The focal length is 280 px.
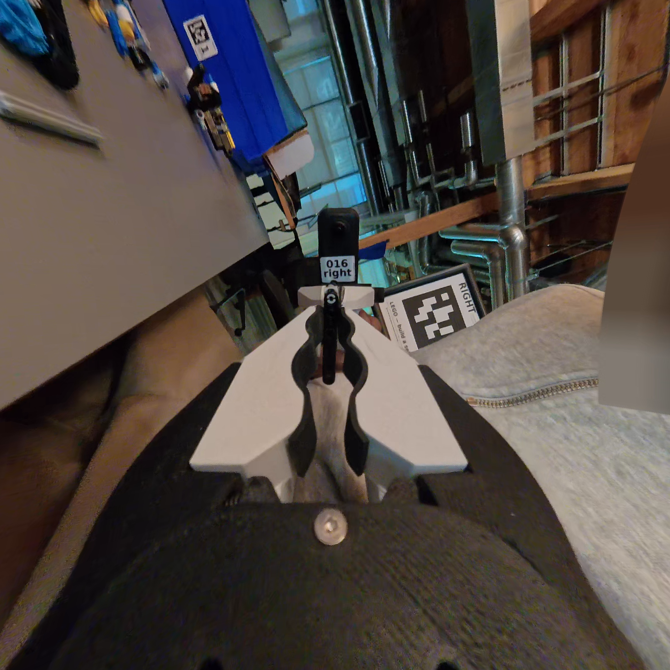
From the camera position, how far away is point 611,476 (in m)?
0.17

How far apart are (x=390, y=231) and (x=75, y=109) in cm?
307.8

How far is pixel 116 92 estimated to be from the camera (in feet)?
0.44

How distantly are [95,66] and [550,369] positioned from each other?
33.9 cm

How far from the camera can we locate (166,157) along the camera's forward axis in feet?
0.55

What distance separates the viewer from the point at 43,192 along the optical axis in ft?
0.23

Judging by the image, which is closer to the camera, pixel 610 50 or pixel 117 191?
pixel 117 191

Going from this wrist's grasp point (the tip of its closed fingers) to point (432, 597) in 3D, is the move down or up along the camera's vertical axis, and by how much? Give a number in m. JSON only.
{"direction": "down", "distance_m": 0.054}

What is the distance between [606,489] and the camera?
166mm

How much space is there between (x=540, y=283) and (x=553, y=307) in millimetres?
2860

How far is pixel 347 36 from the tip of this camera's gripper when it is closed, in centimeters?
651.6

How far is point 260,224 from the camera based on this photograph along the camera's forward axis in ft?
1.85

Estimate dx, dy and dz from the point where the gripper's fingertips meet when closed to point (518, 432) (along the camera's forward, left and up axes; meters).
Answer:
(0.060, -0.139, -0.088)

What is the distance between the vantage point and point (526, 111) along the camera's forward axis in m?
2.26

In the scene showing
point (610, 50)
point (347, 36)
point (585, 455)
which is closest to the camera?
point (585, 455)

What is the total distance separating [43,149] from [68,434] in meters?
0.10

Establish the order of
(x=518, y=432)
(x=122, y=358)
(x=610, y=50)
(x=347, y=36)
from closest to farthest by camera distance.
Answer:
(x=122, y=358) < (x=518, y=432) < (x=610, y=50) < (x=347, y=36)

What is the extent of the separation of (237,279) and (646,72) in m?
3.31

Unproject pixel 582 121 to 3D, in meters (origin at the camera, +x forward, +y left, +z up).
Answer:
(2.442, -2.154, 1.854)

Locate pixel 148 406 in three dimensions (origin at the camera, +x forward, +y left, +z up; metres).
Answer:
(0.133, 0.088, -0.034)

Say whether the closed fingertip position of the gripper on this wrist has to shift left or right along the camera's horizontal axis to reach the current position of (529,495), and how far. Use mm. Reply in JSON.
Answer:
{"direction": "right", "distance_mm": 41}

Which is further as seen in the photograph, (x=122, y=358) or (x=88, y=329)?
(x=122, y=358)

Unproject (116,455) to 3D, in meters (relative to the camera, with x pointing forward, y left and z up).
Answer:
(0.107, 0.083, -0.046)

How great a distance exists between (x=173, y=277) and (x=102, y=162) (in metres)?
0.04

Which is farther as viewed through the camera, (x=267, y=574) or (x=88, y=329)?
(x=88, y=329)

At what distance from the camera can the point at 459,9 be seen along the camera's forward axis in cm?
289.0

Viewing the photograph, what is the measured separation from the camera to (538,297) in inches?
11.83
